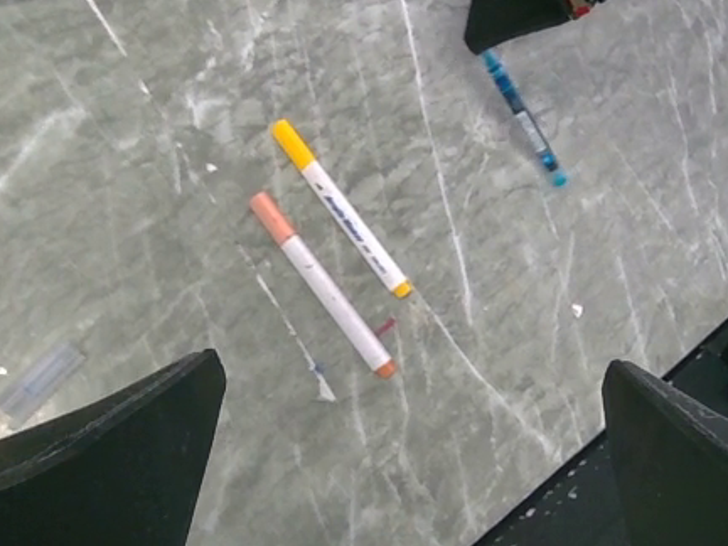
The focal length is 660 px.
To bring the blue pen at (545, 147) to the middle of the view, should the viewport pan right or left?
right
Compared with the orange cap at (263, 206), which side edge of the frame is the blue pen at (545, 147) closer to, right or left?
right
